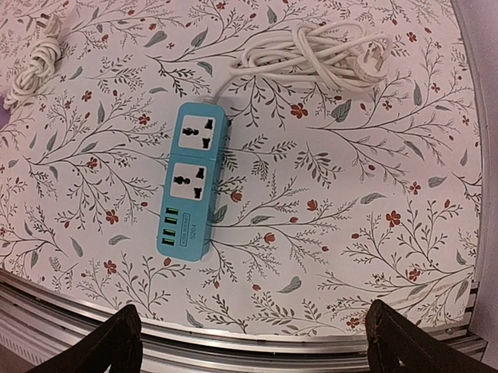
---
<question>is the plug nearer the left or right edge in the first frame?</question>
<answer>Left.</answer>
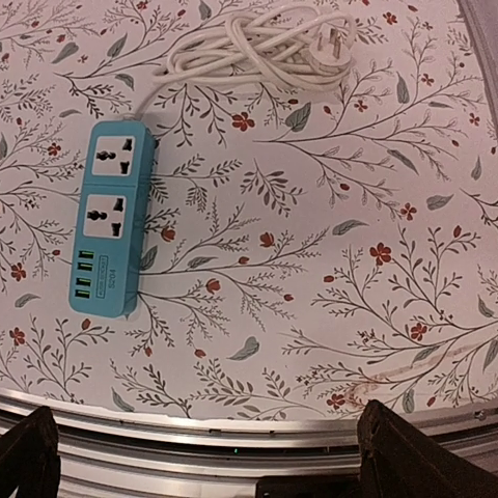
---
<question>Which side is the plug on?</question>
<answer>Right.</answer>
